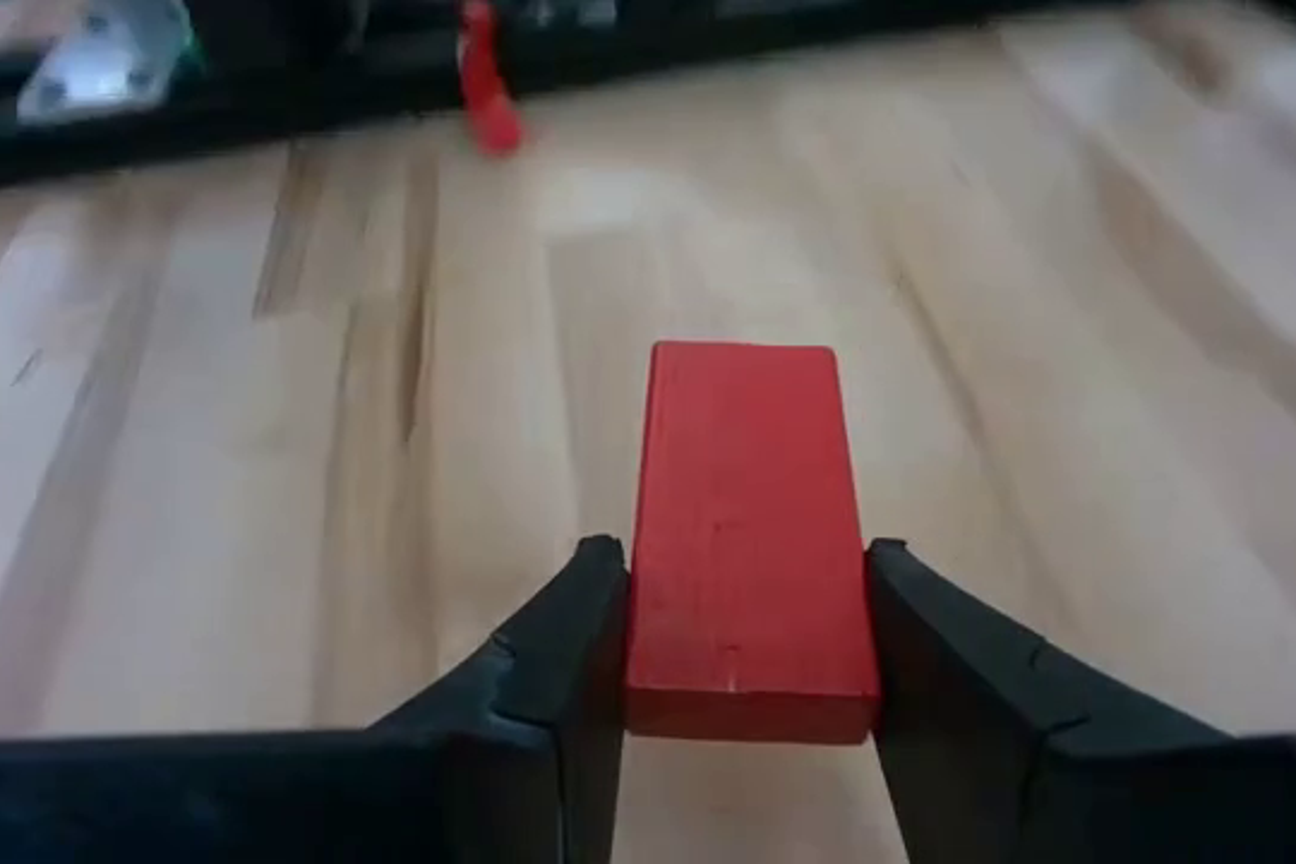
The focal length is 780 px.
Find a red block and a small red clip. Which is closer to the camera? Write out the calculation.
Red block: at (752, 663), depth ≈ 8.8 cm
Small red clip: at (490, 109), depth ≈ 26.5 cm
Comparison: 8.8 < 26.5
Closer: red block
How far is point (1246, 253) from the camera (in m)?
0.211
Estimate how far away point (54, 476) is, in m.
0.195
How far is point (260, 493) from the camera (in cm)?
18.6
